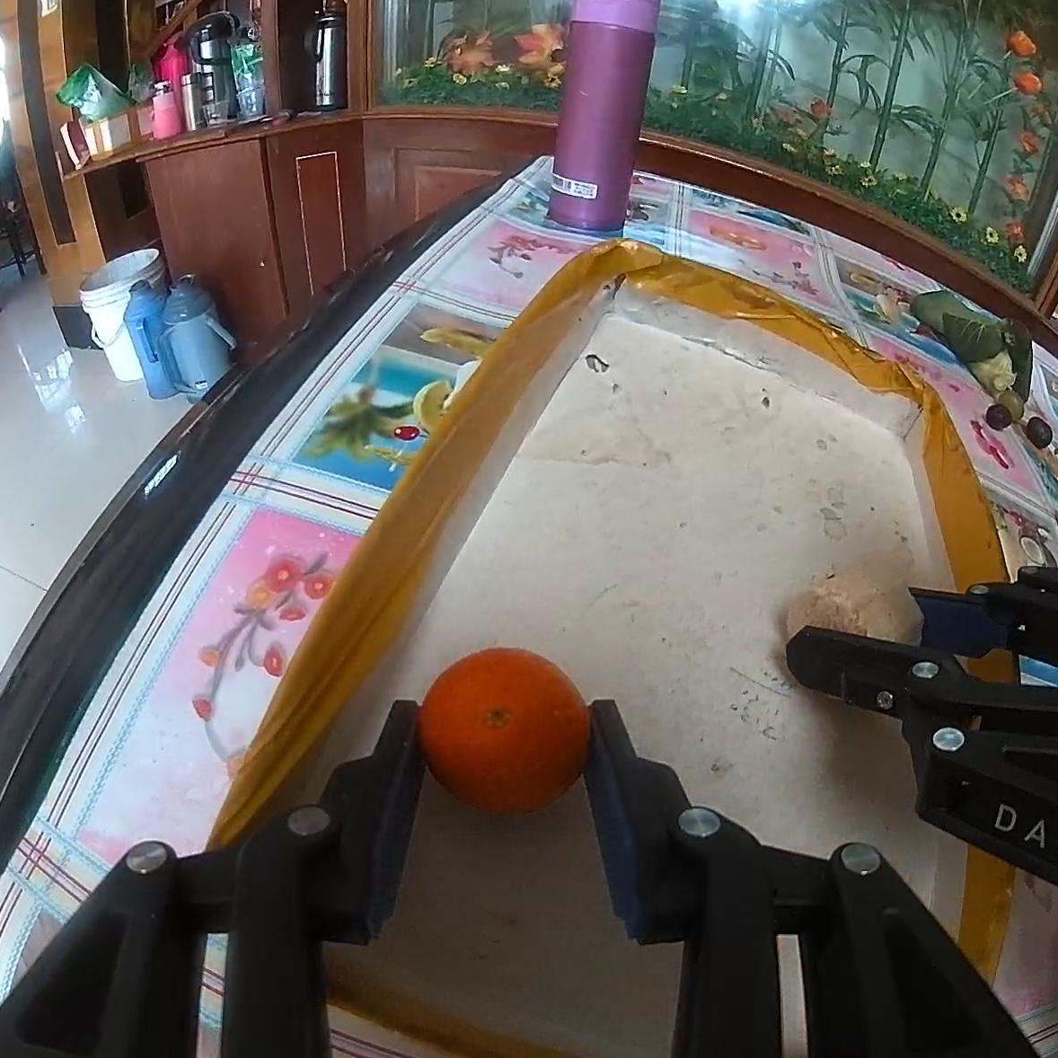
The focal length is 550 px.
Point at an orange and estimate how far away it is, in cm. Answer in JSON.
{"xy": [501, 718], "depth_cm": 10.1}
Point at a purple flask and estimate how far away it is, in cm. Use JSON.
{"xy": [586, 155], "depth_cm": 31.9}
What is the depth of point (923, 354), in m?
0.32
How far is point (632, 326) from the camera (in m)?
0.25
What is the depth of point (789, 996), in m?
0.10
